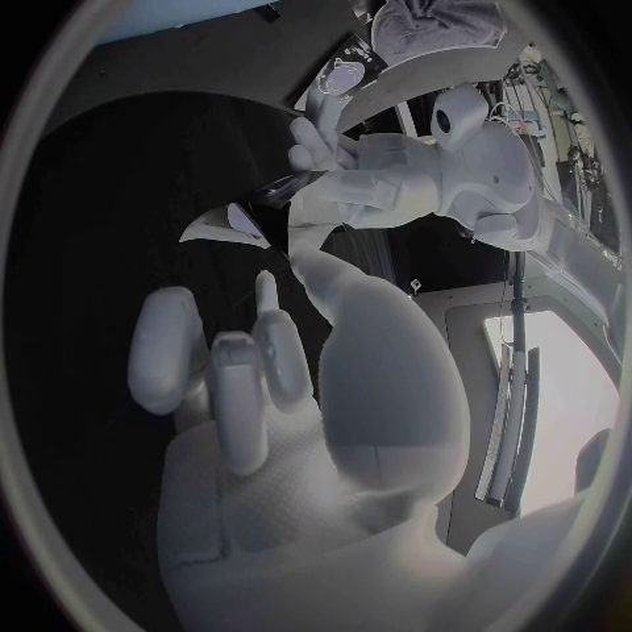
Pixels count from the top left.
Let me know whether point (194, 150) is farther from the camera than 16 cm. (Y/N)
Y
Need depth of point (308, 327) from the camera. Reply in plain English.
Point (308, 327) appears at a camera distance of 85.8 cm.
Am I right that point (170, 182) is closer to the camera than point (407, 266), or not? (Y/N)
Y
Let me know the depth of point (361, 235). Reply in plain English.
The distance between the lens and point (361, 235) is 152.6 cm.
